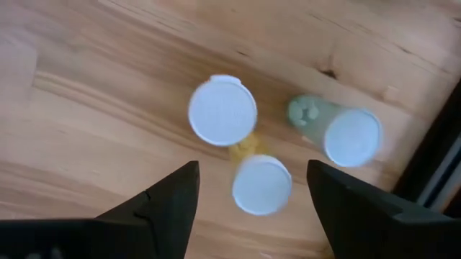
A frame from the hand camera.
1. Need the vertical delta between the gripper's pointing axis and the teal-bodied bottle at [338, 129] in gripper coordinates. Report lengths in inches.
up: 0.8
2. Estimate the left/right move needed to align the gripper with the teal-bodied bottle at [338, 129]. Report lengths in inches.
right: 1.3
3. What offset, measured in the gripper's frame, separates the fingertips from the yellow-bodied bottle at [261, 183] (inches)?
right: 0.0, down: 0.0 and back: 0.4
